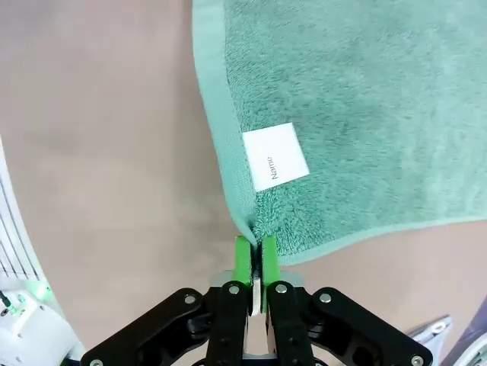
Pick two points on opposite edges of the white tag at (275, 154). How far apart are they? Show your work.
True span ~ 3.8 cm
Opposite edges: (269, 127), (282, 183)
Apparent span = sqrt((282 - 269)**2 + (183 - 127)**2) = 57 px
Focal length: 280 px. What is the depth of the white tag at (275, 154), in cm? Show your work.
Depth = focal length * true span / apparent span = 280 * 3.8 / 57 = 18.7 cm
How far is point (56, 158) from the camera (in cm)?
17.0
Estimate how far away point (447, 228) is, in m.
0.227
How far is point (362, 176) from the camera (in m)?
0.192
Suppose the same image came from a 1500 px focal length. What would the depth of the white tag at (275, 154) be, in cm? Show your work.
Depth = focal length * true span / apparent span = 1500 * 3.8 / 57 = 100.0 cm
